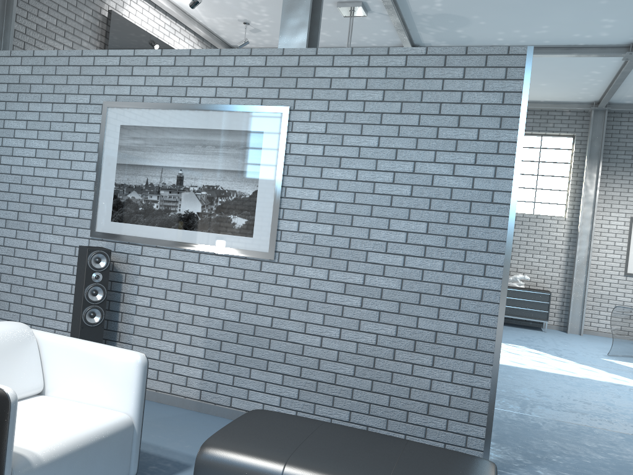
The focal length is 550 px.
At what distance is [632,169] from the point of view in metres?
9.43

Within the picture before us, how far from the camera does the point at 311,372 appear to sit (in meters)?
3.52

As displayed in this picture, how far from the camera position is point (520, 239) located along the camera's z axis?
32.7ft

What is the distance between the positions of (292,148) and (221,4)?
4.12 metres

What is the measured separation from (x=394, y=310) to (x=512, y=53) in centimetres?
166

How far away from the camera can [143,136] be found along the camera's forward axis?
3.95 metres

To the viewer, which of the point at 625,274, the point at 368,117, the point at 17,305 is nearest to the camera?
the point at 368,117

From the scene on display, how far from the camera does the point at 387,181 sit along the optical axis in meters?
3.39

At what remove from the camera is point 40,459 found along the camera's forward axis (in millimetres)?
2068

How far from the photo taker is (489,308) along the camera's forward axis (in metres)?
3.18

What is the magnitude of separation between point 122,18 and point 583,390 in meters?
6.36

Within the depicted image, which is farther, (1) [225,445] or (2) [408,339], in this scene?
(2) [408,339]

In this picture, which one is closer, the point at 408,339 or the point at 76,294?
the point at 408,339

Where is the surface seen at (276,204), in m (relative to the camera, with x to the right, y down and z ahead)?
(-0.26, -0.22, 3.60)

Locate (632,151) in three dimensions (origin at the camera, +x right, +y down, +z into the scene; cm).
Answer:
(543, -147, 944)

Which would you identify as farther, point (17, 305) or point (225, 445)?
point (17, 305)

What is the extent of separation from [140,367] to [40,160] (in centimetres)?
246

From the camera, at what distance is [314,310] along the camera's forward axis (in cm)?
352

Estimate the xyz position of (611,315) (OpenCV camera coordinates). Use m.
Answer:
(4.15, 1.10, 7.71)

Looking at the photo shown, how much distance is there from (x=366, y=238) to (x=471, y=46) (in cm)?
503

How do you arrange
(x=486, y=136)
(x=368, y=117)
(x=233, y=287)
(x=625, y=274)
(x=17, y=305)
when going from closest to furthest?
(x=486, y=136) → (x=368, y=117) → (x=233, y=287) → (x=17, y=305) → (x=625, y=274)

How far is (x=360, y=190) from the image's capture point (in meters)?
3.44

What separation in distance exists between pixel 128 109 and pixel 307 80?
1381 millimetres
